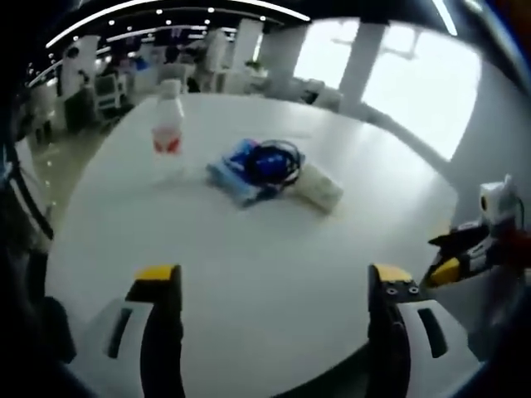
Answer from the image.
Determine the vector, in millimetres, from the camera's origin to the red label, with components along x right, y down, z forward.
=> [-161, -76, 227]
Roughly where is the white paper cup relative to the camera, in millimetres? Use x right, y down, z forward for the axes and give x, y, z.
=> [81, -15, 297]
